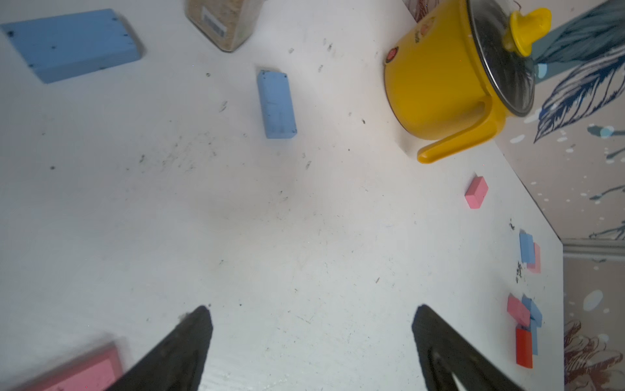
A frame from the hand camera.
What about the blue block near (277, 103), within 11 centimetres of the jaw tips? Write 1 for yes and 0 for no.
0
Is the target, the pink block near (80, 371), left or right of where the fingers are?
left
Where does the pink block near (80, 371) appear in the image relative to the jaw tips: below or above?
below
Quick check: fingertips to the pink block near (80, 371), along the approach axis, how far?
0.7 centimetres
